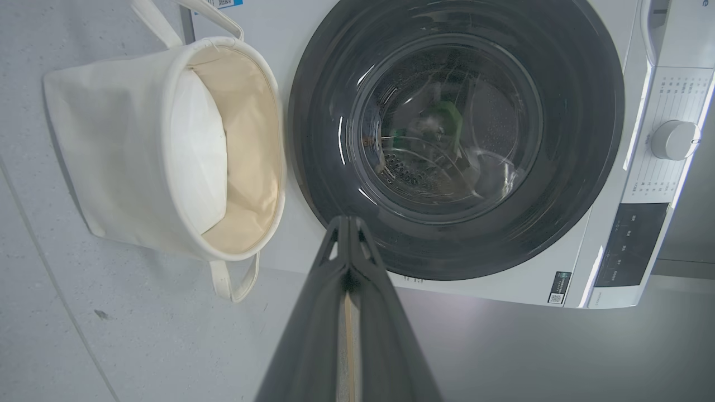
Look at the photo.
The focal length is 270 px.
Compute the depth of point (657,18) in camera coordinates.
Maybe 35.2 centimeters.

